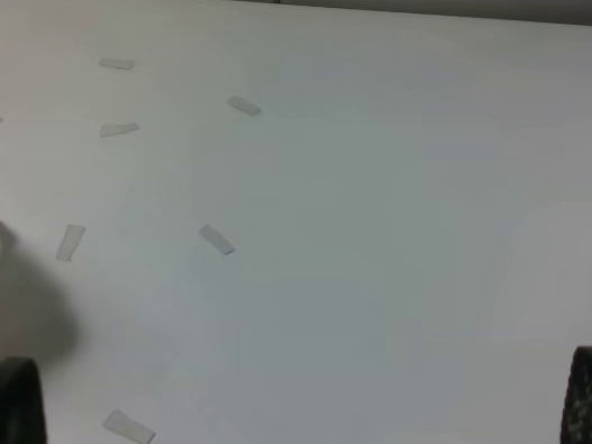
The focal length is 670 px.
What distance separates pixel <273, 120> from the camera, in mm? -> It's about 550 mm away.
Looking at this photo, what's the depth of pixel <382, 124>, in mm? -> It's roughly 547 mm from the lens.
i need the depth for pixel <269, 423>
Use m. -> It's 0.376 m away.
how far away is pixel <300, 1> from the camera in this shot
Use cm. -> Its depth is about 67.0 cm.
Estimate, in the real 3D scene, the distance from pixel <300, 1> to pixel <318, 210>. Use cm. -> 28.0 cm
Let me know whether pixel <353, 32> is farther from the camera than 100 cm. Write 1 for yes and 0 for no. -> 0
